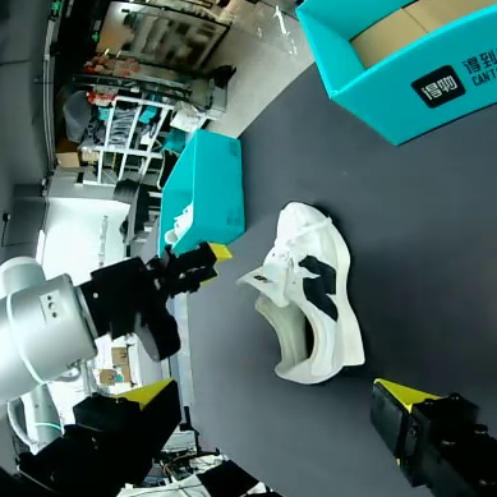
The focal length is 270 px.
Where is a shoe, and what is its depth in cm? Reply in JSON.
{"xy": [300, 281], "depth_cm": 35.9}
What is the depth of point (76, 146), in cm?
313.7
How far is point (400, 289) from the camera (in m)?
0.325
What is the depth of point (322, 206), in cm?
44.2
